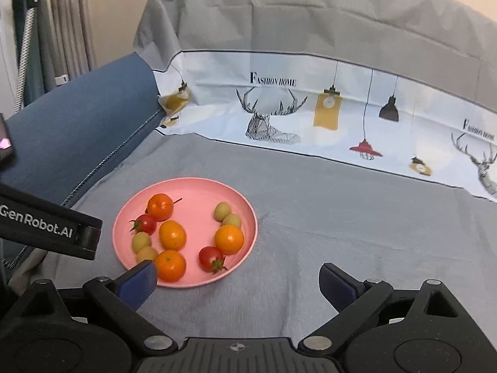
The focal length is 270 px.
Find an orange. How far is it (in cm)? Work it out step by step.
Pixel: (228, 238)
Edge pixels: (218, 229), (239, 249)
Size in pixels = sqrt((239 - 218)**2 + (249 - 229)**2) = 29 px
Physical size ~ 3.7 cm
Distance = focal length * physical size / size in pixels = 270 * 3.7 / 29 = 34.4 cm
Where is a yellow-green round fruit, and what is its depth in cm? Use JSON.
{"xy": [150, 253], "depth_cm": 32.1}
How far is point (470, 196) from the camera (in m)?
0.450
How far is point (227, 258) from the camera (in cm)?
33.9
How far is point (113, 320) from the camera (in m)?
0.064
